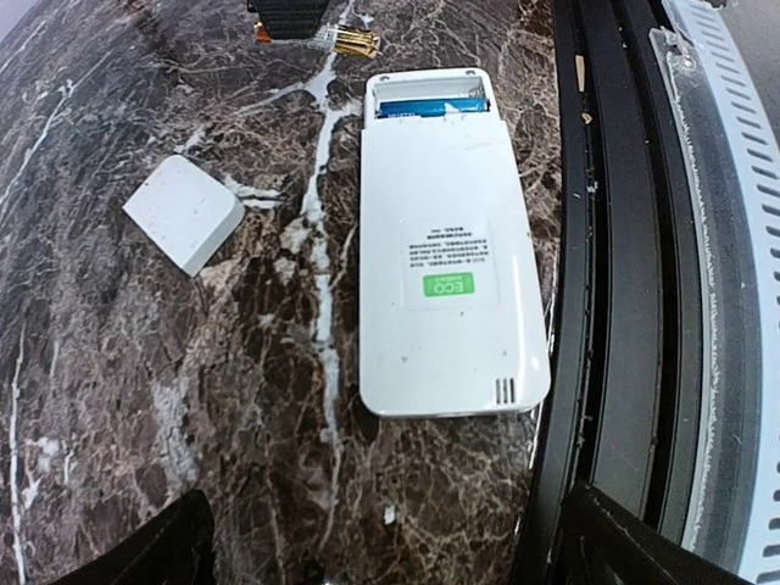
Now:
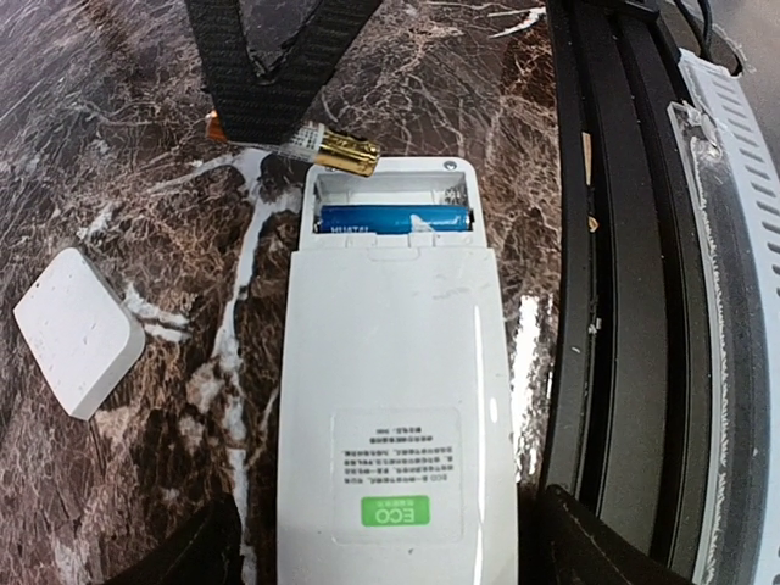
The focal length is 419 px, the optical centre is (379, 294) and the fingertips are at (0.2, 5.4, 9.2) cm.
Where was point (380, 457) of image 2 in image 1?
[435, 248]
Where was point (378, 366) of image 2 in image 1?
[429, 191]
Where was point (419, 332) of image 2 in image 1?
[457, 169]
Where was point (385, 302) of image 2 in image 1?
[431, 153]
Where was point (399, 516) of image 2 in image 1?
[452, 287]
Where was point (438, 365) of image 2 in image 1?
[471, 188]
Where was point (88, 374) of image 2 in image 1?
[199, 234]
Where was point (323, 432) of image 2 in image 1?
[393, 234]
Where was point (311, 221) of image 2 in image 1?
[372, 112]
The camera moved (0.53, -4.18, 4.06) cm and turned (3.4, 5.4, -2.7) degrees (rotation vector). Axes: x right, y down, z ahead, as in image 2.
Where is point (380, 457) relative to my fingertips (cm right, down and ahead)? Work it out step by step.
Same point in image 1: (435, 248)
Lens distortion: small
Without the rotation = (435, 248) rotated by (-3.4, -5.4, 2.7) degrees = (397, 275)
Parallax in y = 275 − 457 = -182 px
Pixels from centre = 275 − 294 = -19 px
Depth = (focal length × move down − pixels from centre × move ahead) ÷ parallax = (419 × (-4.18) − (-19) × 4.06) ÷ (-182) = (-1751.42 − (-77.14)) ÷ (-182) = -1674.28 ÷ (-182) = 9.2 cm
Right of the camera ≈ 0.0 cm
Down from the camera ≈ 3.8 cm
From the fingertips = (right, down, depth) − fingertips = (0.0, 3.8, 9.2) − (0.2, 5.4, 9.2) = (-0.2, -1.6, 0.0) cm
Between the fingers? maybe
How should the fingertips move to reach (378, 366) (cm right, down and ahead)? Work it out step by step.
Same point in image 1: (429, 191)
Lens distortion: small
Without the rotation = (429, 191) rotated by (-3.4, -5.4, 2.7) degrees = (393, 219)
Parallax in y = 219 − 366 = -147 px
Pixels from centre = 219 − 294 = -75 px
Depth = (focal length × move down − pixels from centre × move ahead) ÷ parallax = (419 × (-4.18) − (-75) × 4.06) ÷ (-147) = (-1751.42 − (-304.5)) ÷ (-147) = -1446.92 ÷ (-147) = 9.8 cm
Right of the camera = (x − centre x) × depth ÷ focal length = (378 − 379) × 9.8 ÷ 419 = 0.0 cm
Down from the camera = (y − centre y) × depth ÷ focal length = (366 − 294) × 9.8 ÷ 419 = 1.7 cm
From the fingertips = (right, down, depth) − fingertips = (0.0, 1.7, 9.8) − (0.2, 5.4, 9.2) = (-0.2, -3.7, 0.6) cm
Between the fingers? no
